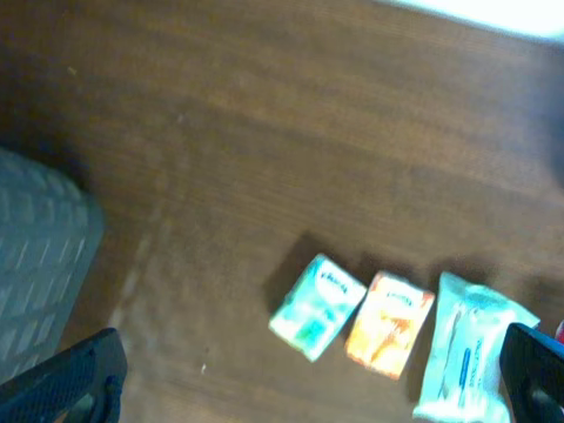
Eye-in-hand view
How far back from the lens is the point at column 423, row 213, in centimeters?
34.9 centimeters
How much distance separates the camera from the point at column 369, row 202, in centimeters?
35.7 centimeters
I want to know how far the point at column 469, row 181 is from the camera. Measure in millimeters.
345 millimeters
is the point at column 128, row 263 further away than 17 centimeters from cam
yes
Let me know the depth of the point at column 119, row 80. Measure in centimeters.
40.4 centimeters
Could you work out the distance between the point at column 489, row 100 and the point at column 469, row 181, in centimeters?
8.1 centimeters
